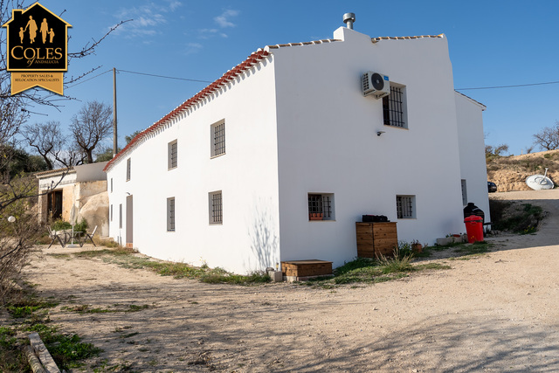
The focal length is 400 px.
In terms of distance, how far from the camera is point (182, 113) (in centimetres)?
1424

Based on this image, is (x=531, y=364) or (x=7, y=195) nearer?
(x=531, y=364)

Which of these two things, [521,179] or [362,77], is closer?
[362,77]

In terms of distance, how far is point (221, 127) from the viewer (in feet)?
40.4

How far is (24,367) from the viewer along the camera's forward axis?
4.07 meters

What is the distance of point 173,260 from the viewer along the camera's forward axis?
1433 centimetres

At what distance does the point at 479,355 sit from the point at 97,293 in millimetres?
7234

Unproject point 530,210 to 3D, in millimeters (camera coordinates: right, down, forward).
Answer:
(11159, 1048, 17703)

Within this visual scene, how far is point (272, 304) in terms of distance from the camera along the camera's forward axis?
678 cm

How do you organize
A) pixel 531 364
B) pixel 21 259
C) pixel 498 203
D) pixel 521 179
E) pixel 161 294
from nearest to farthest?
pixel 531 364
pixel 21 259
pixel 161 294
pixel 498 203
pixel 521 179

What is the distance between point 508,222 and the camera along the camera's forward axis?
57.4ft

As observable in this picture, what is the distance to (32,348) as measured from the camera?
4.47 metres

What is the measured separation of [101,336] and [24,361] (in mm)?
998

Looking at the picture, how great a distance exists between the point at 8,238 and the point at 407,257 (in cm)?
835

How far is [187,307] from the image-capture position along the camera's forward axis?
6699 millimetres

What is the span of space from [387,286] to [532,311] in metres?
2.80

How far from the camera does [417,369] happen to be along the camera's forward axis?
3.84 m

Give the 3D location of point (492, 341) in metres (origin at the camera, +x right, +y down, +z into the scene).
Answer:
(2.34, 1.71, 4.38)

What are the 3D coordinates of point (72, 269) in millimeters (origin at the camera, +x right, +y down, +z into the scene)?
(-6407, 2563, 12305)

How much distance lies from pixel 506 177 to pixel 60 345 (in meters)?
32.5

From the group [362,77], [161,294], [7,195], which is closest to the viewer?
[7,195]

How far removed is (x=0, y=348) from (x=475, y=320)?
5750 mm

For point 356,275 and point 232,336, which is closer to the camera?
point 232,336
